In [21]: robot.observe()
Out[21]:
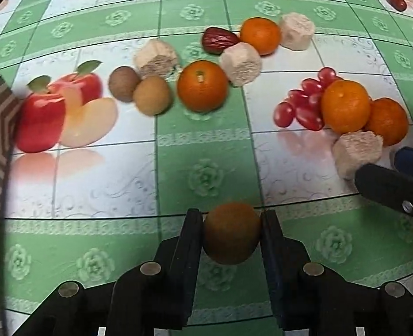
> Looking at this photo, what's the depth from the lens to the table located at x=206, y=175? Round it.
16 cm
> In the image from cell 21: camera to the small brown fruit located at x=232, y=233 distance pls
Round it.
11 cm
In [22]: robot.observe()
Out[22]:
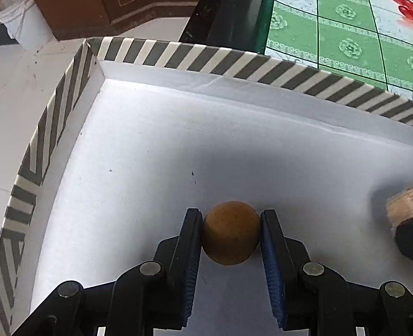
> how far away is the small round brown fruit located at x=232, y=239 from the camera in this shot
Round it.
11 cm
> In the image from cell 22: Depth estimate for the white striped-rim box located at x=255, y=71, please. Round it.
13 cm
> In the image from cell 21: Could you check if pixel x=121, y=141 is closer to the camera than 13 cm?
no
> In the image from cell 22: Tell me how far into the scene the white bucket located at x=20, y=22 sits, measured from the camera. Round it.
109 cm
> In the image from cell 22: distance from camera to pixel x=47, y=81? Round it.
119 cm
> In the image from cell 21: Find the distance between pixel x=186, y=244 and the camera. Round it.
10 cm
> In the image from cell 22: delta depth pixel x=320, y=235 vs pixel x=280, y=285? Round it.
5 cm
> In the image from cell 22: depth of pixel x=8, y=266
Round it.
10 cm
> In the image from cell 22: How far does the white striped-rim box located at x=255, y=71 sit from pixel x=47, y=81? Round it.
142 cm
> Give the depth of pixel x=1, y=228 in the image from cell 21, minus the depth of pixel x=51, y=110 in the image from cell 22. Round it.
3 cm
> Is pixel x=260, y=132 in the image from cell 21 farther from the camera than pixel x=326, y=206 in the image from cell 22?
yes
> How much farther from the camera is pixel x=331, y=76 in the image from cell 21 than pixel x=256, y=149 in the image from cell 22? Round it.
4 cm
